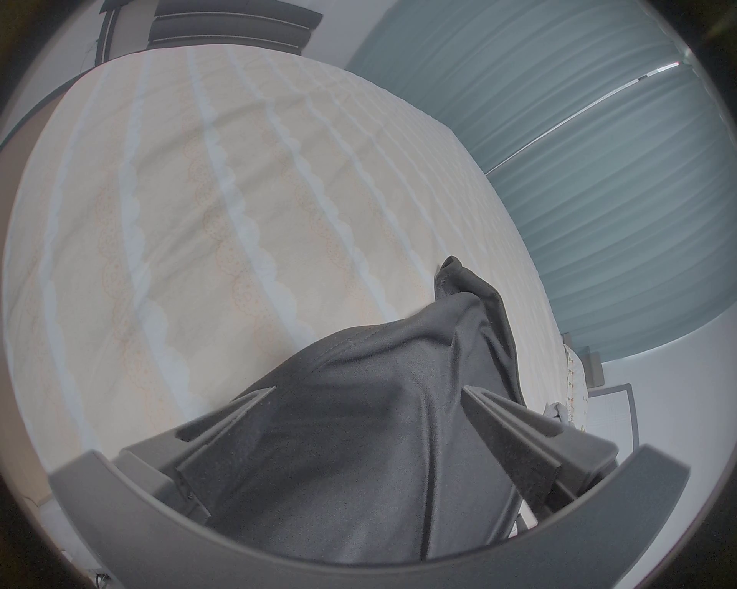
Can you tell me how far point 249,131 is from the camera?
0.463 feet

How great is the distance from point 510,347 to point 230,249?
1.063 ft

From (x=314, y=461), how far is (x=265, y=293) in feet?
0.35

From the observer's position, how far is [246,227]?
0.396 feet

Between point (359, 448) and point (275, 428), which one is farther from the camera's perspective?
point (359, 448)

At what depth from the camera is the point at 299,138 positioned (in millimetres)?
175

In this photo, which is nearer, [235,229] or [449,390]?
[235,229]

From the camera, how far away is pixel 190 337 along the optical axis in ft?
0.28

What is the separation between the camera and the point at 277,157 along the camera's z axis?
15.2 centimetres

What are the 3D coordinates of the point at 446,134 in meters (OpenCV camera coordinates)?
(0.348, -0.706, 0.698)

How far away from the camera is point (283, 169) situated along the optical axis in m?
0.15

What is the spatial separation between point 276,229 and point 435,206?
259mm

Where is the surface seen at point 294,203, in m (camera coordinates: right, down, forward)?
(-0.060, -0.074, 0.149)

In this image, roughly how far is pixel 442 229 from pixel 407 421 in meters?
0.26

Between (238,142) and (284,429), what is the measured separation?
0.23 meters

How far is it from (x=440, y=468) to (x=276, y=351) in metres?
0.17

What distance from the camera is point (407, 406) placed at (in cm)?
14.3

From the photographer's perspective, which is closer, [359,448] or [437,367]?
[359,448]

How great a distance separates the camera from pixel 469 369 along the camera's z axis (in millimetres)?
203

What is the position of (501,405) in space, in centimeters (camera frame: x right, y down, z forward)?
(5.4, 4.5, 6.5)

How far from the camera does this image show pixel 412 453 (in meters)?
0.13

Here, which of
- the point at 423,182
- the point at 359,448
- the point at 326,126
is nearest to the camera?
the point at 359,448

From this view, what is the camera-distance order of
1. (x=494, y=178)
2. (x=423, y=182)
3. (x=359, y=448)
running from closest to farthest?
(x=359, y=448), (x=423, y=182), (x=494, y=178)
